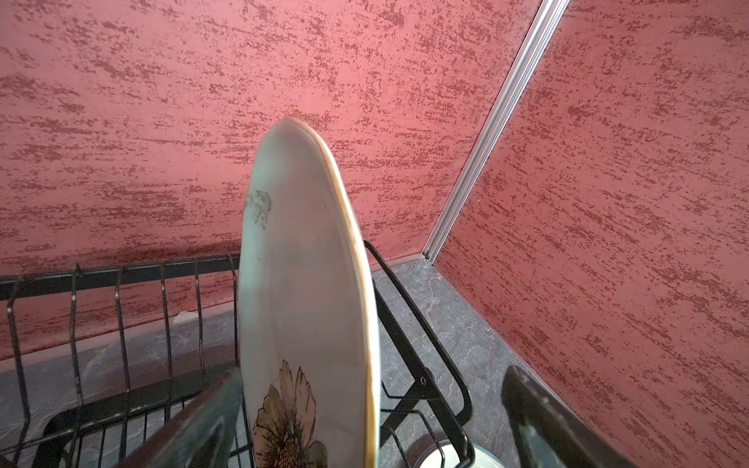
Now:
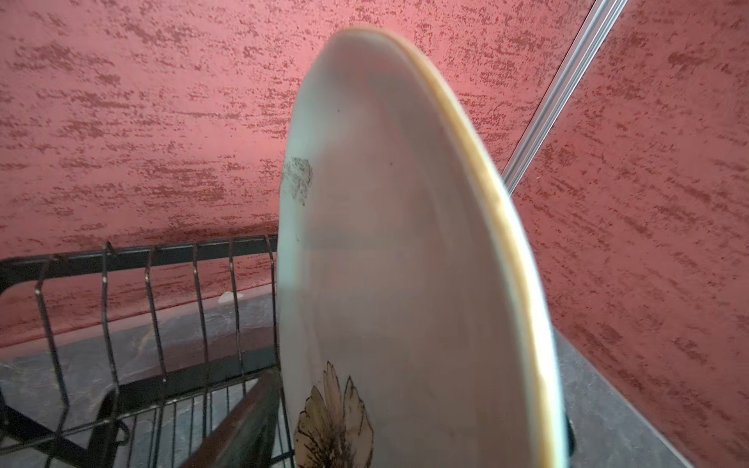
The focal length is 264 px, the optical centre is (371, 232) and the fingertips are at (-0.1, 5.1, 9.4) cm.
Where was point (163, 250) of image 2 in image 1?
[129, 270]
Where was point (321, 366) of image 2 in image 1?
[278, 365]
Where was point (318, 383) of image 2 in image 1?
[275, 381]
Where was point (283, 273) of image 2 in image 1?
[244, 288]
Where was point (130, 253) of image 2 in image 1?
[96, 273]
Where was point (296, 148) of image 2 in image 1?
[258, 182]
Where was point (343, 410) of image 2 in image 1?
[294, 396]
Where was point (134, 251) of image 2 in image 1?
[100, 271]
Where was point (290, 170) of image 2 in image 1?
[252, 200]
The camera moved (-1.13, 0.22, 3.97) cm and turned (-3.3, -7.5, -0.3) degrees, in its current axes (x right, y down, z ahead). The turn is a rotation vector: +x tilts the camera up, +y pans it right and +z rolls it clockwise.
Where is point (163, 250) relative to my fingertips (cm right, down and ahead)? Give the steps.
Match in image 1: (129, 270)
Lens distortion: small
Corrected for the turn = (129, 270) rotated by (3.3, 7.5, 0.3) degrees = (187, 251)
Shift in x = 187 - 163 = 24 px
Pixels from centre = 187 - 371 = -184 px
Depth = (focal length × move right - pixels from centre × move ahead) / shift = (264 × (-1.13) - (-184) × 3.97) / 24 = (-298.32 - (-730.48)) / 24 = 432.16 / 24 = 18.0 cm
Right of the camera = (x - centre x) × depth / focal length = (163 - 371) × 18.0 / 264 = -14.2 cm
Down from the camera = (y - centre y) × depth / focal length = (250 - 232) × 18.0 / 264 = 1.2 cm
Offset = (right, down, depth) - fingertips = (-14.2, 1.2, 18.0) - (-0.1, 5.1, 9.4) = (-14.1, -3.9, 8.6) cm
Between the fingers? no
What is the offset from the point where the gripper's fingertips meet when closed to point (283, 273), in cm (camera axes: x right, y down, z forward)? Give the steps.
Match in image 1: (244, 288)
Lens distortion: small
Corrected for the turn = (244, 288) rotated by (3.3, 7.5, 0.3) degrees = (285, 269)
Shift in y = 269 - 273 = -4 px, too small to triangulate
Estimated depth ≈ 16.9 cm
Right of the camera = (x - centre x) × depth / focal length = (283 - 371) × 16.9 / 264 = -5.6 cm
Down from the camera = (y - centre y) × depth / focal length = (273 - 232) × 16.9 / 264 = 2.6 cm
Offset = (right, down, depth) - fingertips = (-5.6, 2.6, 16.9) - (-0.1, 5.1, 9.4) = (-5.5, -2.5, 7.5) cm
Between the fingers? no
